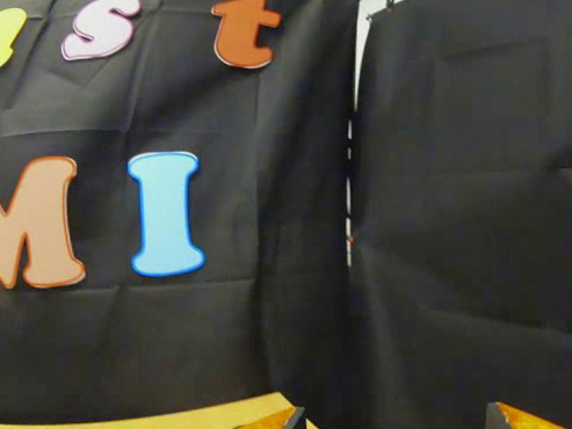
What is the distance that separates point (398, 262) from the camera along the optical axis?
96.8cm

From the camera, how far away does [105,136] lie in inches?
34.11

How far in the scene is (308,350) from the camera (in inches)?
41.36

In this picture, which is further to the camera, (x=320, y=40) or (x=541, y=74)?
(x=320, y=40)

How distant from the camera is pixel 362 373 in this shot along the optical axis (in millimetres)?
1063

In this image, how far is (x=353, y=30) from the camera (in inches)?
46.46

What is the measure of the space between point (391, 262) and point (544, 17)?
83.1 cm

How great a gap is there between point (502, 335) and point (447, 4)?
1.032 m

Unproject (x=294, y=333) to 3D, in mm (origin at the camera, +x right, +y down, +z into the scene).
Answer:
(14, 373, 1032)

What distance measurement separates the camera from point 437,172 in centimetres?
87.4

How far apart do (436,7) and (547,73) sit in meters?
0.464

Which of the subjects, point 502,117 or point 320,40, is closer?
point 502,117

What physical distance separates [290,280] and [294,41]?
2.641 feet

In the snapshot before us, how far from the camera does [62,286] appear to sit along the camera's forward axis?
2.544 ft

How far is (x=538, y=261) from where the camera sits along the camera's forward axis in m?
0.641

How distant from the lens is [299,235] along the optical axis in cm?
105.6

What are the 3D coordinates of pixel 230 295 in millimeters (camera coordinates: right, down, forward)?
(-147, 224, 955)

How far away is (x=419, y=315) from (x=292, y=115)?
70.1cm

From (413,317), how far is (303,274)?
33.1 centimetres

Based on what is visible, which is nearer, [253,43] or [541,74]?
[541,74]

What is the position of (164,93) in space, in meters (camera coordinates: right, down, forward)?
(-0.337, -0.366, 0.937)
